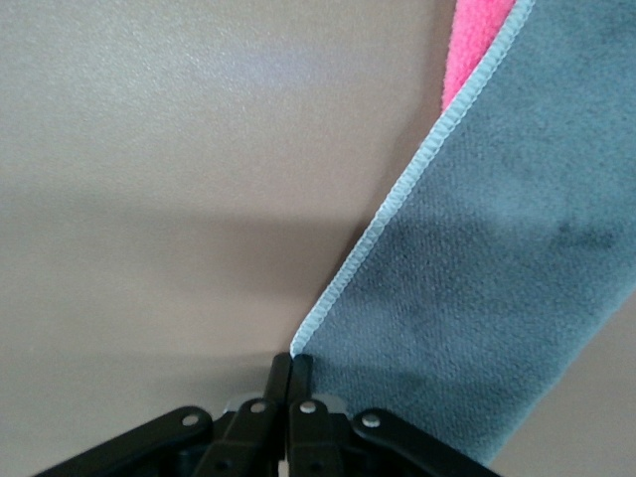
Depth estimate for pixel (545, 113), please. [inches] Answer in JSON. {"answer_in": 5.2}
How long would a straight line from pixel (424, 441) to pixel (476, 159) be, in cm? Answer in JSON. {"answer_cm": 9.3}
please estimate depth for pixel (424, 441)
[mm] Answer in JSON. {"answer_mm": 101}
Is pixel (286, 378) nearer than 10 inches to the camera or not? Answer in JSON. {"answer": true}
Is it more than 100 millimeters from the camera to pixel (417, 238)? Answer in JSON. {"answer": true}
